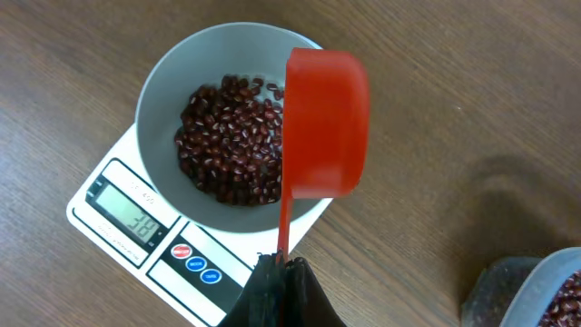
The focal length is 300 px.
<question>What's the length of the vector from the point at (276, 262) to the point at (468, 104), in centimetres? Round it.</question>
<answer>Around 26 centimetres.</answer>
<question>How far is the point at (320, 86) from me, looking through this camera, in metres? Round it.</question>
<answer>The depth is 0.09 metres.</answer>
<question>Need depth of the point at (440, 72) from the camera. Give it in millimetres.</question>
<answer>Looks like 266 millimetres.</answer>
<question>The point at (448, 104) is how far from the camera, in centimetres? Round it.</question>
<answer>Its depth is about 26 centimetres.</answer>
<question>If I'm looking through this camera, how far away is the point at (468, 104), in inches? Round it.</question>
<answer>Close to 10 inches.</answer>
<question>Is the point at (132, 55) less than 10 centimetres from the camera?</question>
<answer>no</answer>
